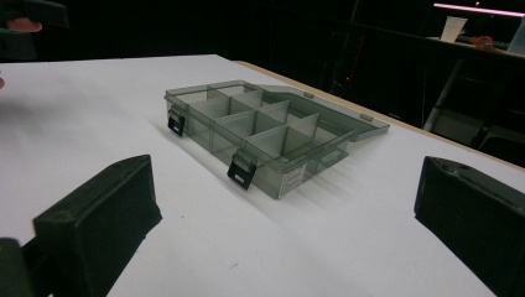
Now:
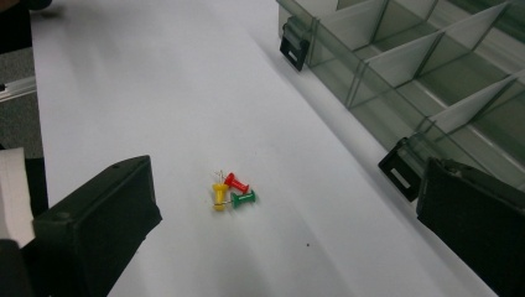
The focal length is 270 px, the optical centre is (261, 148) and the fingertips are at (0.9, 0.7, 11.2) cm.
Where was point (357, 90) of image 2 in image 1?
[213, 138]
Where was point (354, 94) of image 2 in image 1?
[212, 142]
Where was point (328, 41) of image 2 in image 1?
[195, 115]
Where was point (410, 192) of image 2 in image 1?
[245, 184]
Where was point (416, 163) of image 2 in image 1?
[243, 164]
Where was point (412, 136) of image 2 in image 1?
[238, 150]
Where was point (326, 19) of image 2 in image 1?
[193, 104]
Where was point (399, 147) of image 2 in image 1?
[234, 159]
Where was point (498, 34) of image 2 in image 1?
[291, 116]
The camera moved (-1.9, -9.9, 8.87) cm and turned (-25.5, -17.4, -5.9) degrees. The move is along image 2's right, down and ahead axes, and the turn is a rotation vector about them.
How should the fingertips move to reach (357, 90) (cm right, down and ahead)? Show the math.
In image 1: (213, 138)
Lens distortion: small
With the camera's turn undone = (213, 138) rotated by (25.5, 17.4, 5.9) degrees = (305, 5)
Parallax in y = 5 - 90 = -85 px
Pixels from centre = 5 - 148 = -143 px
Depth = (focal length · move down - pixels from centre · move ahead) / parallax = (270 · (-9.9) - (-143) · 8.87) / (-85) = (-2673 - (-1268.41)) / (-85) = -1404.59 / (-85) = 16.5 cm
Right of the camera = (x - centre x) · depth / focal length = (357 - 261) · 16.5 / 270 = 5.9 cm
Down from the camera = (y - centre y) · depth / focal length = (90 - 148) · 16.5 / 270 = -3.5 cm
From the fingertips = (right, down, depth) - fingertips = (5.9, -3.5, 16.5) - (0.9, 0.7, 11.2) = (5.0, -4.2, 5.3) cm
If I closed now, would that point be between the fingertips? no
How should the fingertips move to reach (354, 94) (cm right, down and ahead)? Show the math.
In image 1: (212, 142)
Lens distortion: small
With the camera's turn undone = (212, 142) rotated by (25.5, 17.4, 5.9) degrees = (303, 10)
Parallax in y = 10 - 94 = -84 px
Pixels from centre = 10 - 148 = -138 px
Depth = (focal length · move down - pixels from centre · move ahead) / parallax = (270 · (-9.9) - (-138) · 8.87) / (-84) = (-2673 - (-1224.06)) / (-84) = -1448.94 / (-84) = 17.2 cm
Right of the camera = (x - centre x) · depth / focal length = (354 - 261) · 17.2 / 270 = 5.9 cm
Down from the camera = (y - centre y) · depth / focal length = (94 - 148) · 17.2 / 270 = -3.4 cm
From the fingertips = (right, down, depth) - fingertips = (5.9, -3.4, 17.2) - (0.9, 0.7, 11.2) = (5.0, -4.1, 6.0) cm
If I closed now, would that point be between the fingertips? no
